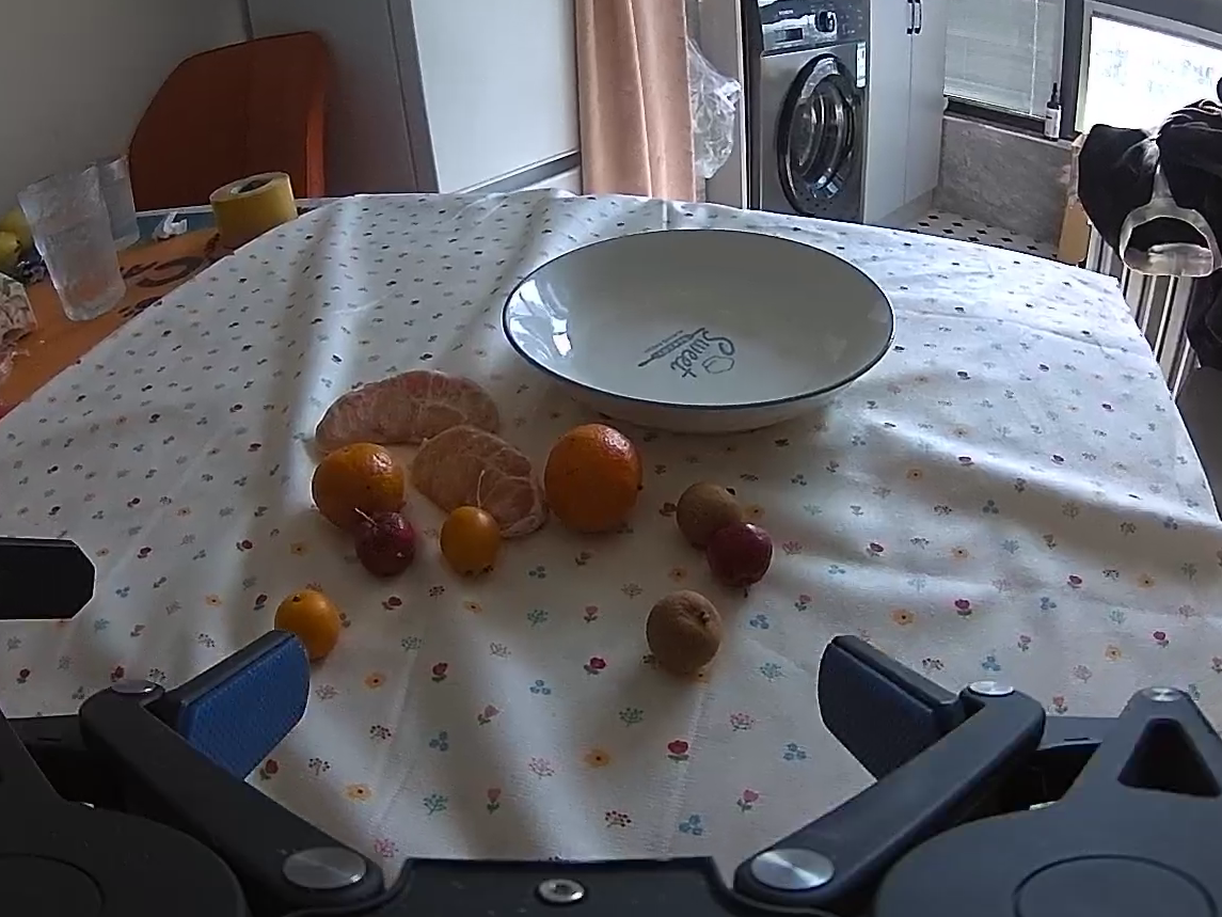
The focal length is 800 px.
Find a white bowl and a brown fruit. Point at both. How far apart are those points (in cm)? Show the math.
White bowl: at (670, 328), depth ≈ 45.8 cm
Brown fruit: at (682, 627), depth ≈ 25.8 cm
Offset across the image ≈ 13.1 cm
Depth offset = 45.8 - 25.8 = 20.0 cm
Distance = √(offset across the image² + depth offset²) = √(13.1² + 20.0²) = 23.9 cm
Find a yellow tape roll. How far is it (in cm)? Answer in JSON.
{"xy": [249, 207], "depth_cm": 67.5}
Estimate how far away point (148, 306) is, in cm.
60.6
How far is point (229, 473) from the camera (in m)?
0.390
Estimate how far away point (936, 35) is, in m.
2.226
